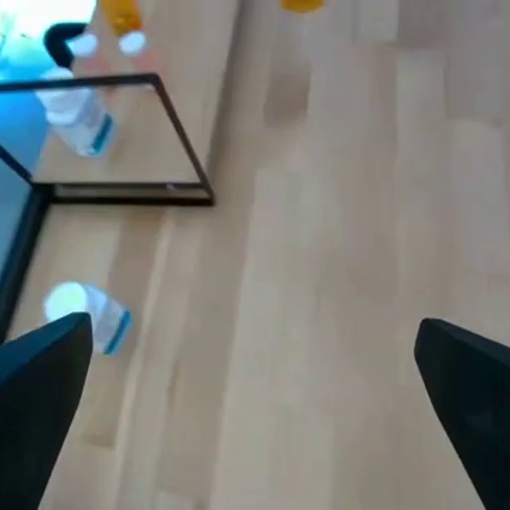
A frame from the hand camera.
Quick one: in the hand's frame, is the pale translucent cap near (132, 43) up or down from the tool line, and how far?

up 4.0 inches

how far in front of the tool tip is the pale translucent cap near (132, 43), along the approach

16.0 inches

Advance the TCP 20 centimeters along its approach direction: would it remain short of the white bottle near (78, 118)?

yes

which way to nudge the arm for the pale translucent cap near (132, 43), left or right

left

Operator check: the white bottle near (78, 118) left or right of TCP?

left

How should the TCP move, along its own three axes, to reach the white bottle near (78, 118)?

left 5.6 inches / up 1.3 inches / forward 14.3 inches

